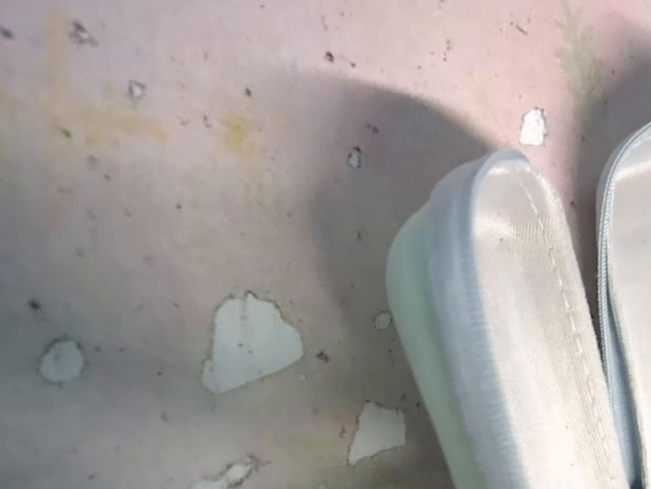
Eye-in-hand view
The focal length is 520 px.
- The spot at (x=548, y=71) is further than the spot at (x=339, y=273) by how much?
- 3.1 centimetres
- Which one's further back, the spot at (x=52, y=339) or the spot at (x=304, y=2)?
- the spot at (x=304, y=2)
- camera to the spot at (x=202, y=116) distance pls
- 11.8 centimetres
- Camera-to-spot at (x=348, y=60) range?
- 13.1 centimetres
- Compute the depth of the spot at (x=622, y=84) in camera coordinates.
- 16.8 centimetres
